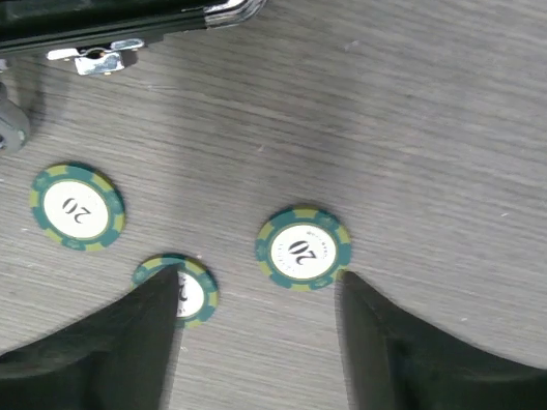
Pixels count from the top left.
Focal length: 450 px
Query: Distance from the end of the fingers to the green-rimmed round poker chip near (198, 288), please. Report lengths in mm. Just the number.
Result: 59
